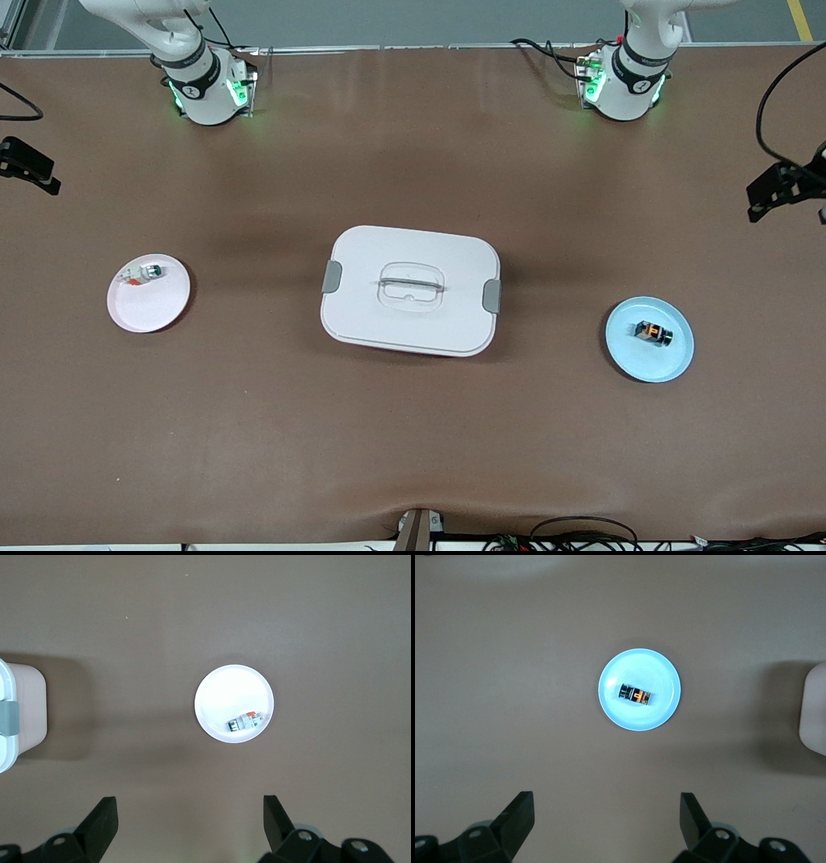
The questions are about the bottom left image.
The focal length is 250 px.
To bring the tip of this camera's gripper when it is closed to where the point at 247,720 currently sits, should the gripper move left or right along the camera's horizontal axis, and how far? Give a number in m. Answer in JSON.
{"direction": "right", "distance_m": 0.104}

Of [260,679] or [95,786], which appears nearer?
[260,679]

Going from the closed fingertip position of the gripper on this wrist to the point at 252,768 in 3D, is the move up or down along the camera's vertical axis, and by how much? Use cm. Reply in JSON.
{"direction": "down", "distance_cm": 8.8}

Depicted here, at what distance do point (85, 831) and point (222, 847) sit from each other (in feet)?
2.07

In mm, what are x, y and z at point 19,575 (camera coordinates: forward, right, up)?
(566, -429, 308)

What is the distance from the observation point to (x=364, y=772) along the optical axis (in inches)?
24.35

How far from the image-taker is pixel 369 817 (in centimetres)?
63.5

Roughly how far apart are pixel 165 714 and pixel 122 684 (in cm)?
12.7

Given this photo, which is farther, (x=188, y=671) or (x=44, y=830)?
(x=44, y=830)

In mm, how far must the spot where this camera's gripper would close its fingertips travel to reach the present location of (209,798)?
500

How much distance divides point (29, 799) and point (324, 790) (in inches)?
30.01

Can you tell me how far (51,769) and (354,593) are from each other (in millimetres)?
846

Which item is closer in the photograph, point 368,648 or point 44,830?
point 368,648

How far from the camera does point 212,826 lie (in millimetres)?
645

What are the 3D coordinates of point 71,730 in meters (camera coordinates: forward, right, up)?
(0.615, -0.337, -0.051)

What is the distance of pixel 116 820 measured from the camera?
153 mm

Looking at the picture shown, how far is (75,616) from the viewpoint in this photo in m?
0.58

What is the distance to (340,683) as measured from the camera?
588mm

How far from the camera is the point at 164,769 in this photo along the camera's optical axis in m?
0.63

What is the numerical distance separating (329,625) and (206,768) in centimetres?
44.9

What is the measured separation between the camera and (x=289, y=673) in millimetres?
587

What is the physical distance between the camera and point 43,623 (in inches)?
22.83

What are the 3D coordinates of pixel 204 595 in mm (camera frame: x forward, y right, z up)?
(566, -4, 263)

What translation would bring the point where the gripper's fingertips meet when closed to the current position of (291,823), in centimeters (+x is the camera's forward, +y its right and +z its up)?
(-4.8, 5.1, 0.6)

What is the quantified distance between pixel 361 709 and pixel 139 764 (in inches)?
22.12
